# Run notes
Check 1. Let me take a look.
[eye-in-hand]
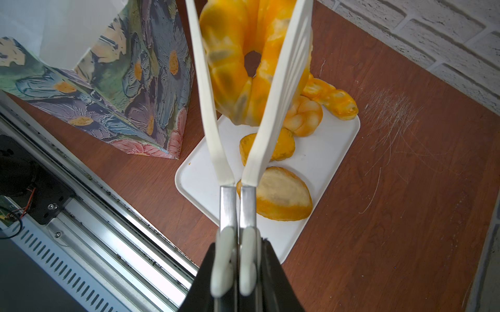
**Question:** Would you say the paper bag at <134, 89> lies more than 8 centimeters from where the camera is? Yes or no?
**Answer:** yes

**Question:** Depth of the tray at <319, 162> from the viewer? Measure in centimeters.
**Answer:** 39.3

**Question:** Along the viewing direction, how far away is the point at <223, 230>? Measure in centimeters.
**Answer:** 7.3

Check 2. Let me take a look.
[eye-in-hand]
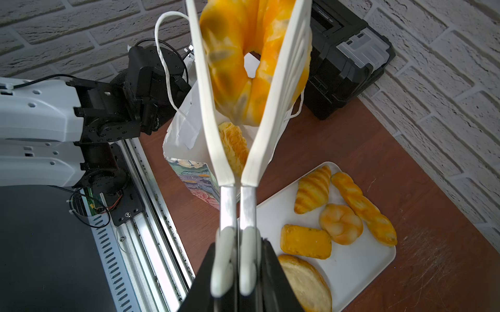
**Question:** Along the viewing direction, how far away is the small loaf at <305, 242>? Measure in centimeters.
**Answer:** 39.3

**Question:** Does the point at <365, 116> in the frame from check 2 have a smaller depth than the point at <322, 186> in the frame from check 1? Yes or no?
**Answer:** no

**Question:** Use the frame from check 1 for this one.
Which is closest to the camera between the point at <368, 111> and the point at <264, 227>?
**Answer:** point at <264, 227>

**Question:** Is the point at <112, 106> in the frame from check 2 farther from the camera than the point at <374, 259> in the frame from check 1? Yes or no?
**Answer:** no

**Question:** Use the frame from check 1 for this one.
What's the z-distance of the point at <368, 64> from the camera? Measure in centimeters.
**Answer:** 46.4

